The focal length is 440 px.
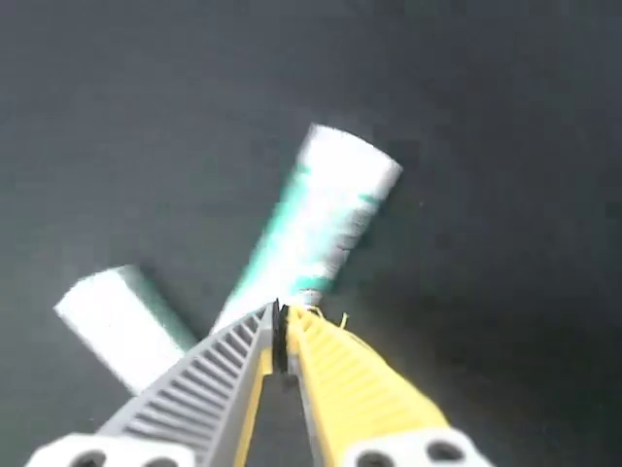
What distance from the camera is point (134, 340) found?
162 millimetres

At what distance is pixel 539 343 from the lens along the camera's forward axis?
15.1cm

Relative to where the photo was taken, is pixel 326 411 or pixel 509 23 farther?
pixel 509 23

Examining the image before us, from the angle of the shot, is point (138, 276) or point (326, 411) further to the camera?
point (138, 276)

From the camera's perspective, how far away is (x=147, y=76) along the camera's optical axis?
15.6cm

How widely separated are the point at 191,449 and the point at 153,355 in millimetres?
94

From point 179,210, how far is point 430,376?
108 mm

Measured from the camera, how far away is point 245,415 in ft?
0.320

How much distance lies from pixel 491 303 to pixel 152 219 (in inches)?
4.89

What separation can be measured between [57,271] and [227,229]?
7.4 centimetres

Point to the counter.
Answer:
(505, 146)

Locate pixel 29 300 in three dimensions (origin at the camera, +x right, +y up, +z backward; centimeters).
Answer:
(-11.1, -3.0, -18.1)

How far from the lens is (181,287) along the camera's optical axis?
0.166 meters

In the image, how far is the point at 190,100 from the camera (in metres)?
0.155

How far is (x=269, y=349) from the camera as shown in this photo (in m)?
0.119

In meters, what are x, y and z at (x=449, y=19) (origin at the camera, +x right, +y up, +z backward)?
(0.047, 0.065, -0.140)

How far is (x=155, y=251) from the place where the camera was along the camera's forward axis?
0.543 ft
